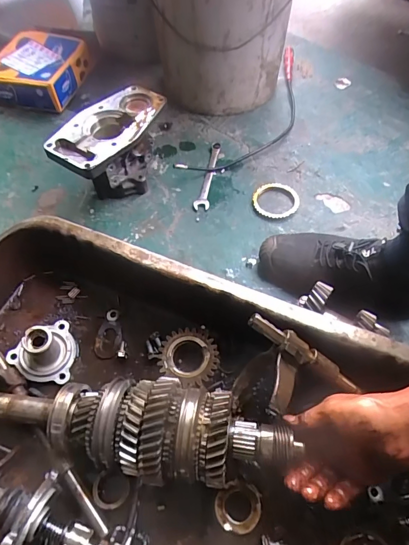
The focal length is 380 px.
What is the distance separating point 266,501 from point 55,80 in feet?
2.58

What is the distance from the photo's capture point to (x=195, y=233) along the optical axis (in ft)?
2.03

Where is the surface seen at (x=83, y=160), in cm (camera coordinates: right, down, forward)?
(-17.6, -16.3, 54.6)

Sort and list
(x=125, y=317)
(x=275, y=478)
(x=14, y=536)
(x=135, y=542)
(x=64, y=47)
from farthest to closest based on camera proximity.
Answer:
(x=64, y=47) > (x=125, y=317) > (x=275, y=478) > (x=135, y=542) > (x=14, y=536)

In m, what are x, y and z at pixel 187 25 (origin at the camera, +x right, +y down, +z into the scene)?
(-0.027, -0.393, 0.598)

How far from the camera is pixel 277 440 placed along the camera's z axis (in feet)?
1.25

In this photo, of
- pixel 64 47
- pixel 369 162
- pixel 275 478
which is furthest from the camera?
pixel 64 47

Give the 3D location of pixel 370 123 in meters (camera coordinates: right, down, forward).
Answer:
(0.328, -0.295, 0.743)

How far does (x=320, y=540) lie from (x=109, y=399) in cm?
26.4

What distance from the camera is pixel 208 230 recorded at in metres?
0.62

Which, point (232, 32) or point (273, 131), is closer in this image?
point (232, 32)

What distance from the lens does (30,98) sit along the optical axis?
0.74m

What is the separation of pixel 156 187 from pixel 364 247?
0.36 m

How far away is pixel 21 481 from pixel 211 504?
0.21 metres

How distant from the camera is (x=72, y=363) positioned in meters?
0.49

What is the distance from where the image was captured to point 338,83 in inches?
32.44

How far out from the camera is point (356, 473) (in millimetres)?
376

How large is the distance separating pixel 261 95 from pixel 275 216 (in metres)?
0.30

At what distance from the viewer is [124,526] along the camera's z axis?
391 mm

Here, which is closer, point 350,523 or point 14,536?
point 14,536

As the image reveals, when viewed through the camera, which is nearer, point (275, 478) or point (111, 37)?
point (275, 478)

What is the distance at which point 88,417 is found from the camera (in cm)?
40.1

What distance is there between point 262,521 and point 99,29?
0.96m
